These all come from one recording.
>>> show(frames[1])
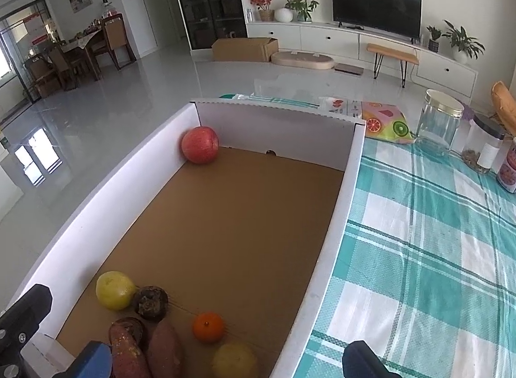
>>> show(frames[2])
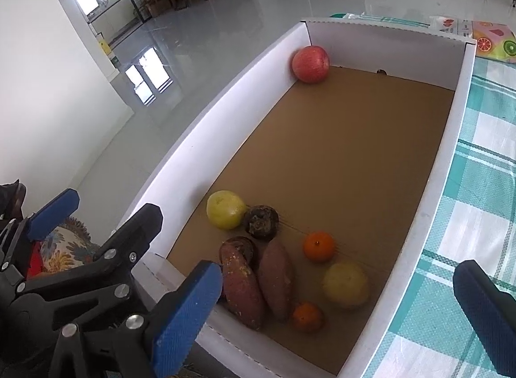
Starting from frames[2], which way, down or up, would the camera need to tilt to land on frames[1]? up
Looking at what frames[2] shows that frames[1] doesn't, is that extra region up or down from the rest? down
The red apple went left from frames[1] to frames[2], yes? no
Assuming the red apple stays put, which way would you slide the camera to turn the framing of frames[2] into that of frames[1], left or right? right
